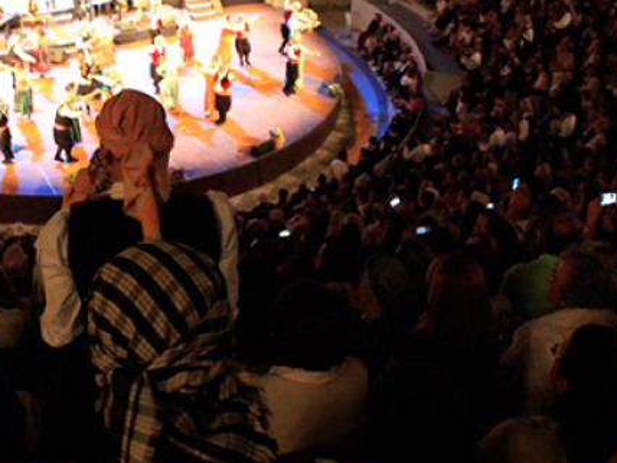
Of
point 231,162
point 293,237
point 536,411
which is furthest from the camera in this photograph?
point 231,162

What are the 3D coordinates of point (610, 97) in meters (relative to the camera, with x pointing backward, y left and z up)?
(-13.41, -3.17, 1.45)

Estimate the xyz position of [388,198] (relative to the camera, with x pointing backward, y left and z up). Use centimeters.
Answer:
(-1222, -77, 34)

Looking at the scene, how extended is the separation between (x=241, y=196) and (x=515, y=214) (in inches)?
336

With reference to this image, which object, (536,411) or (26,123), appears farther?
(26,123)

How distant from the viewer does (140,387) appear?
2.55 metres

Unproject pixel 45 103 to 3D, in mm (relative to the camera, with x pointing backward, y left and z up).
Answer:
(-19646, 4365, 2130)

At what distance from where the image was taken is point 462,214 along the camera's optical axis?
10.1m

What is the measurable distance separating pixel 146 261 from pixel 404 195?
9.15 m

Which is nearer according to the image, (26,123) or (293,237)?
(293,237)

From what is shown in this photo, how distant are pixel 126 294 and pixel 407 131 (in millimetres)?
13974

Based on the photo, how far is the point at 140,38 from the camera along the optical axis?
72.8 ft

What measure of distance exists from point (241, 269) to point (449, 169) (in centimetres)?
651

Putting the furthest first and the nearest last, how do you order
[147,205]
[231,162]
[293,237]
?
1. [231,162]
2. [293,237]
3. [147,205]

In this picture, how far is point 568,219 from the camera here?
8.27 meters

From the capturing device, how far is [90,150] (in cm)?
1799

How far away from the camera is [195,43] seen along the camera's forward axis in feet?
71.9

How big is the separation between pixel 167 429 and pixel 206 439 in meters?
0.09

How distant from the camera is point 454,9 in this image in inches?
802

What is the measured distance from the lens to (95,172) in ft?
16.6

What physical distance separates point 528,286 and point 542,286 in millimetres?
74

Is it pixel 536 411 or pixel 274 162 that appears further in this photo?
pixel 274 162

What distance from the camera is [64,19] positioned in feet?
74.6
